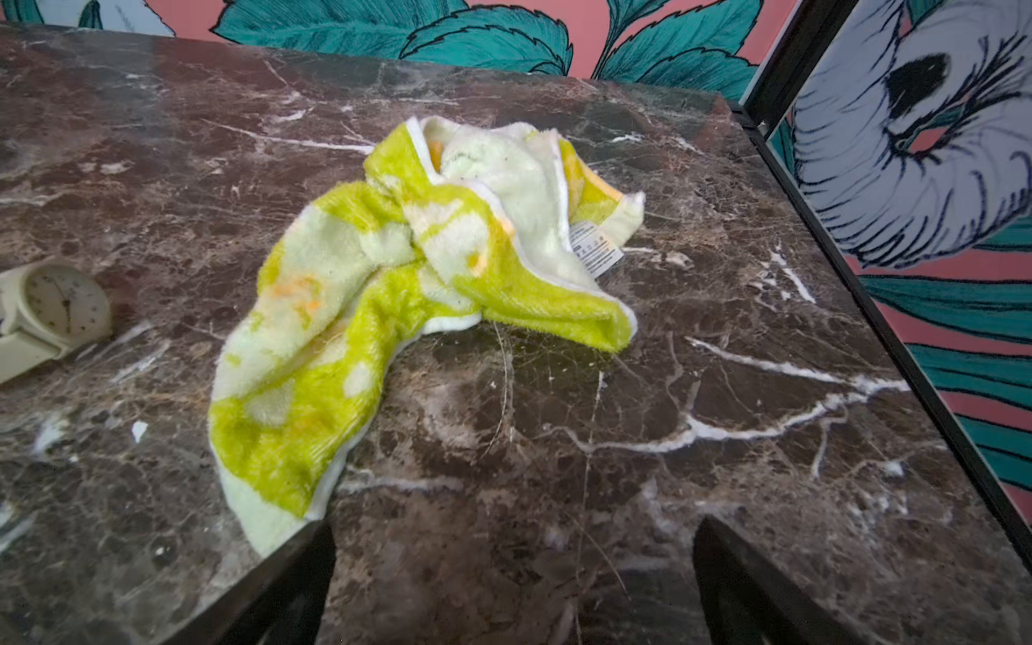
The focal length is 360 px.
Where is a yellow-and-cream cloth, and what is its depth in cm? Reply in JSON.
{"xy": [431, 247], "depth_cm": 15.9}
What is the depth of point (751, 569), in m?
0.074
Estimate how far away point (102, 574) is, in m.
0.119
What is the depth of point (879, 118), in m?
0.292
